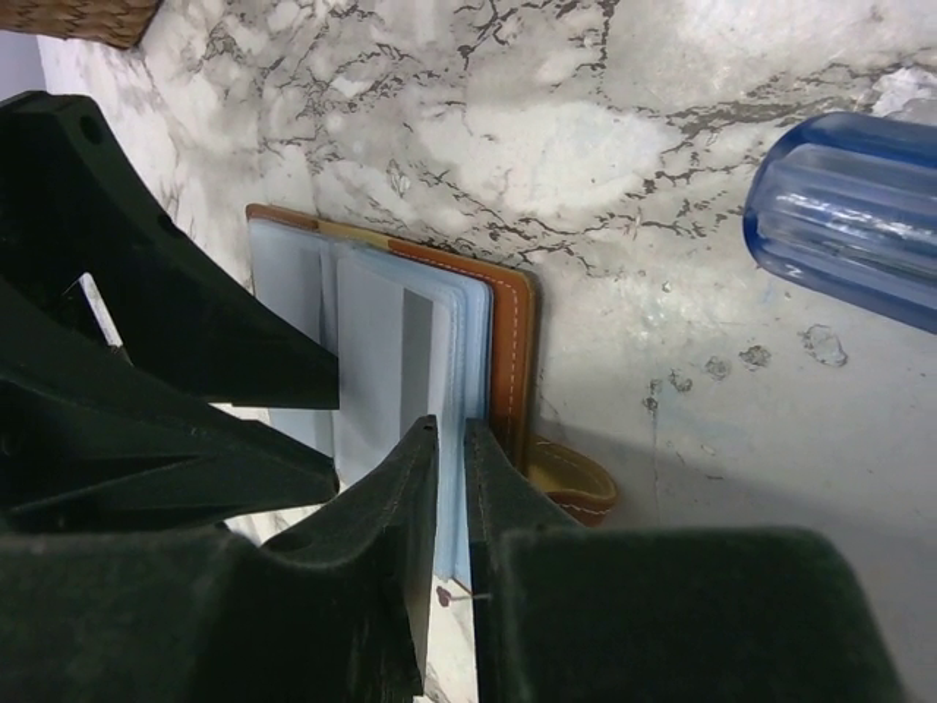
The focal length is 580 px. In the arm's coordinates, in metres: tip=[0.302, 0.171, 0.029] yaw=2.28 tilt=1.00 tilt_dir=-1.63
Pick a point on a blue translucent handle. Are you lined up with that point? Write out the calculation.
Blue translucent handle: pixel (849, 220)
Going straight down, the gripper lands at: (464, 426)
Offset right in the picture ≈ 0.085 m
Offset up in the picture ≈ 0.053 m
Picture right, in the arm's axes = (cos(yaw), sin(yaw)) = (cos(2.28), sin(2.28)) = (-0.651, 0.759)
Picture up, in the arm's axes = (-sin(yaw), cos(yaw)) = (-0.759, -0.651)
Move = offset right × picture right + offset up × picture up = 0.085 × (-0.651, 0.759) + 0.053 × (-0.759, -0.651) = (-0.096, 0.030) m
New position = tip + move = (0.302, 0.171) + (-0.096, 0.030) = (0.206, 0.201) m
Distance to move = √((-0.096)² + 0.030²) = 0.101 m
Lined up (within 0.02 m)? 0.101 ≥ 0.02, so no
